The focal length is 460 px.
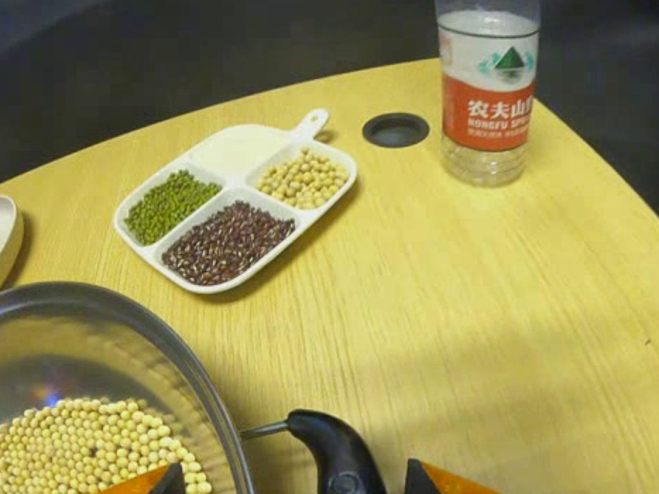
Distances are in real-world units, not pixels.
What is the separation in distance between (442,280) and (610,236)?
0.395 ft

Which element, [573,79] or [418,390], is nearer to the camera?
[418,390]

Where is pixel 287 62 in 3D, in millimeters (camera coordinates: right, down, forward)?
(-43, -235, 467)

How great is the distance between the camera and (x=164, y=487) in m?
0.11

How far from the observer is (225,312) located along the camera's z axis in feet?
0.86

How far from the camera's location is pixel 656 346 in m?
0.19

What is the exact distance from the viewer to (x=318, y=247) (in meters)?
0.29

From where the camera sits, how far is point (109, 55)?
42.2cm

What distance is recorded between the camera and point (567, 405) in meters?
0.18

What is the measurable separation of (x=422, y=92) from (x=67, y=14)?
0.39 meters

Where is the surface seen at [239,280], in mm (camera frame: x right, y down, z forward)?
(-52, 22, 258)

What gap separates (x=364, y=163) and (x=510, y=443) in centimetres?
25.0

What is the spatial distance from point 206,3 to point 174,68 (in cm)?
9.3

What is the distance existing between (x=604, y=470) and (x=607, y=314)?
9.7 centimetres

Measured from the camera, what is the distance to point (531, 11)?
0.20 metres

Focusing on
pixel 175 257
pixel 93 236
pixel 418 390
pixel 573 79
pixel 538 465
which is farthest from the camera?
pixel 573 79

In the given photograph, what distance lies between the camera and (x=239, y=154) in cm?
36.4

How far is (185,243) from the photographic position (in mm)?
295

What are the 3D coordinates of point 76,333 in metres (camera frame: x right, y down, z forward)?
(-0.134, 0.050, 0.209)

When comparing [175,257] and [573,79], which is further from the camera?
[573,79]

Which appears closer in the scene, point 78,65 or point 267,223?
point 267,223

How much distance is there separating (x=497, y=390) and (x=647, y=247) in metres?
0.15

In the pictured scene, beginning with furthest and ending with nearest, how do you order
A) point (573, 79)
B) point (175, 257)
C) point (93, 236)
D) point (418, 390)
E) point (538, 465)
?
point (573, 79) → point (93, 236) → point (175, 257) → point (418, 390) → point (538, 465)
